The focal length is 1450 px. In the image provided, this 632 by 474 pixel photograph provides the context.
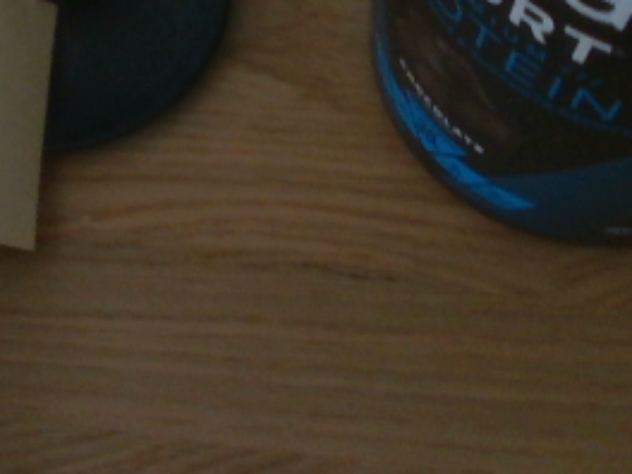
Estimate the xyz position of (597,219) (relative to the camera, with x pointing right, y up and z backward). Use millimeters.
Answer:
(73, 5, -387)

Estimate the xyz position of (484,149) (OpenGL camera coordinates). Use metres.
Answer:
(0.043, 0.022, -0.370)

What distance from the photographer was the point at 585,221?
390 millimetres

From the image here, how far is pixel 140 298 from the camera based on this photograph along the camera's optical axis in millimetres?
413

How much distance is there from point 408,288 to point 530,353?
37mm

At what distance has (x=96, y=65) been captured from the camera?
426mm

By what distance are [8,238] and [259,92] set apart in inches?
3.40

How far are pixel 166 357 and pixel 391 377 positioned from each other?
2.46 inches

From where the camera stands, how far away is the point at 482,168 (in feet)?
1.256

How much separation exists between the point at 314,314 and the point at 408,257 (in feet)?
0.104

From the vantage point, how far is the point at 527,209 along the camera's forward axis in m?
0.394

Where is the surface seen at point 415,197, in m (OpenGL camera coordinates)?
(0.029, 0.012, -0.425)

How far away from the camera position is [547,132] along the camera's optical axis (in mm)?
341

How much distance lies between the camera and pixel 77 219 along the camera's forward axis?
16.50 inches

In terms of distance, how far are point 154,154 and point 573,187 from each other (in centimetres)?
12.6

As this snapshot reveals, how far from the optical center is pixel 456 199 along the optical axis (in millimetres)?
425

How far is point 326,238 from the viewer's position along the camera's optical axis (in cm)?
42.0

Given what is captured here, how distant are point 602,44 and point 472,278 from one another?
0.461 feet
